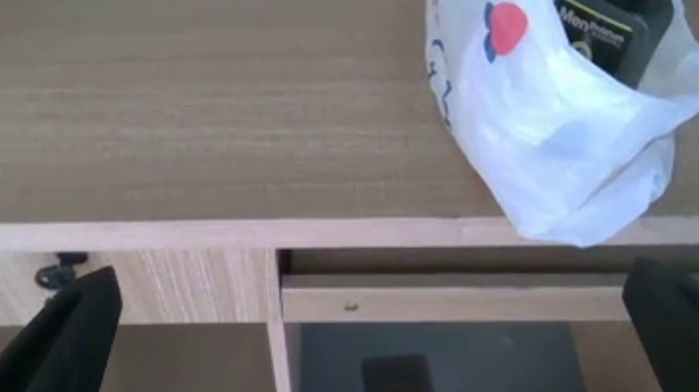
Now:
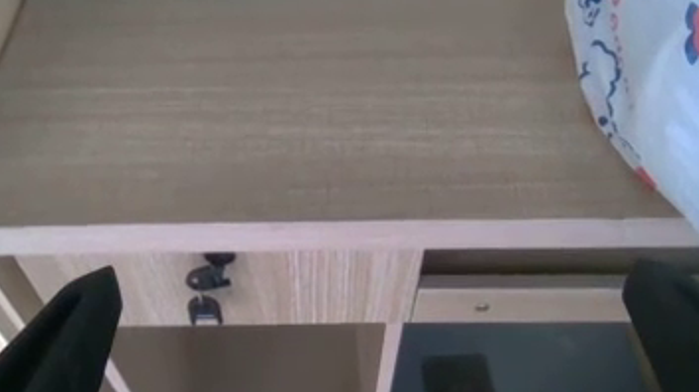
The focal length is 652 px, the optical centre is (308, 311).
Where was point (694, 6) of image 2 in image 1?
[490, 6]
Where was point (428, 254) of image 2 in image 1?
[285, 253]
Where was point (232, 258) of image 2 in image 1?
[85, 257]
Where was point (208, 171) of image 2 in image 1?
[52, 171]
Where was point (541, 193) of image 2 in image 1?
[379, 191]
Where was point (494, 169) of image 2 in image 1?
[336, 168]
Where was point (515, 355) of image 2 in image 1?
[455, 356]
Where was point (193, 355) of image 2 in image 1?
[126, 356]
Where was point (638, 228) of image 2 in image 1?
[474, 226]
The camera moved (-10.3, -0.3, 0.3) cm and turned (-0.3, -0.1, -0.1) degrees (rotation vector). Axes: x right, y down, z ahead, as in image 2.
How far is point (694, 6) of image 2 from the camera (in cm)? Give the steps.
In image 1: (490, 6)
Lens distortion: small
Without the rotation = (490, 6) rotated by (0.3, 0.1, 0.1) degrees = (492, 2)
Shift in x = 492 - 694 = -202 px
Pixels from centre = 492 - 308 = 184 px
Depth = (focal length * move right - pixels from centre * move ahead) / shift = (652 * (-10.3) - 184 * 0.3) / (-202) = (-6715.6 - 55.2) / (-202) = -6770.8 / (-202) = 33.5 cm
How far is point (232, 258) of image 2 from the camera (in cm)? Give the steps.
In image 1: (85, 257)
Lens distortion: small
Without the rotation = (85, 257) rotated by (0.3, 0.1, 0.1) degrees = (86, 253)
Shift in x = 86 - 232 = -146 px
Pixels from centre = 86 - 308 = -222 px
Depth = (focal length * move right - pixels from centre * move ahead) / shift = (652 * (-10.3) - (-222) * 0.3) / (-146) = (-6715.6 - (-66.6)) / (-146) = -6649 / (-146) = 45.5 cm
